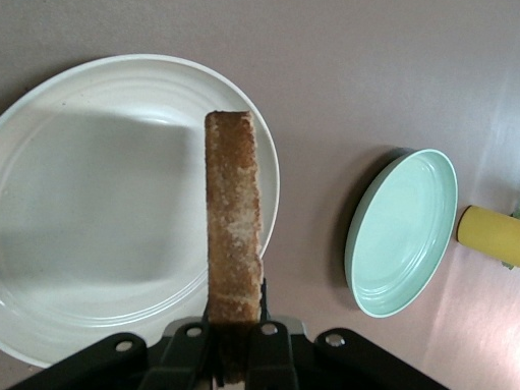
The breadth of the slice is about 17 mm.
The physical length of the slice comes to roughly 67 mm.
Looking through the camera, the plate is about 206 mm away.
